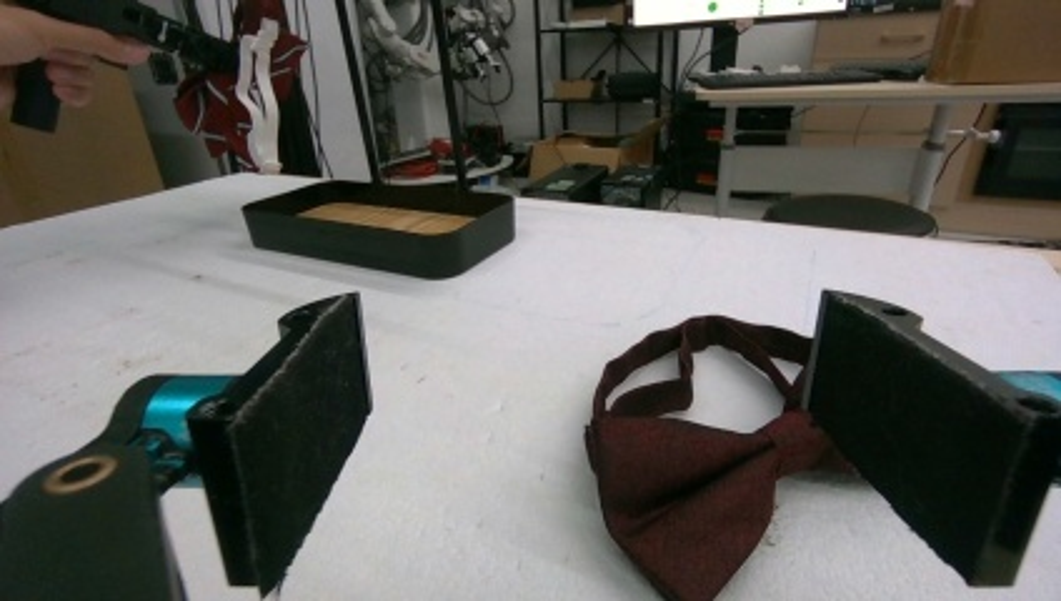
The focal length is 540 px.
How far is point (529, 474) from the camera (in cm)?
18.8
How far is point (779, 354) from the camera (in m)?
0.24
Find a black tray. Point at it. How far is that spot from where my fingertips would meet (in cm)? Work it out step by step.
Where the fingertips would meet: at (572, 341), depth ~ 11.2 cm
Black tray: at (436, 256), depth ~ 33.7 cm
Ahead = object depth - fingertip depth = 33.7 - 11.2 = 22.5 cm
Right of the fingertips ~ -6.6 cm
Down from the fingertips ~ -3.6 cm
Distance = sqrt(ahead**2 + right**2 + down**2) = sqrt(22.5**2 + (-6.6)**2 + (-3.6)**2) = 23.7 cm
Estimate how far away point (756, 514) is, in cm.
15.2
